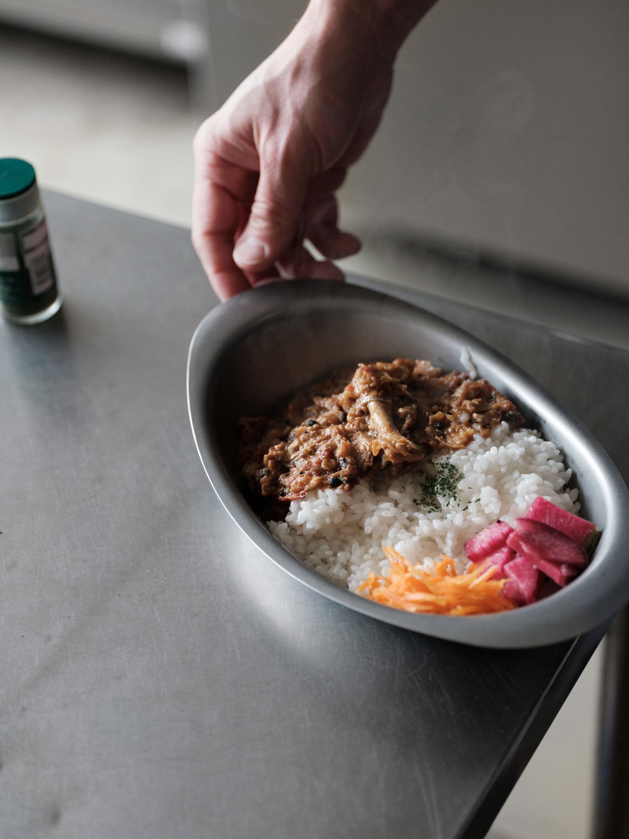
The z-distance from the camera to the shredded carrot @ (437, 589) is 51.6cm.
The z-distance from the camera to the spot at (425, 61) is 82.7cm.
The z-distance from the camera to the jar label @ (38, 258) is 65.0cm.
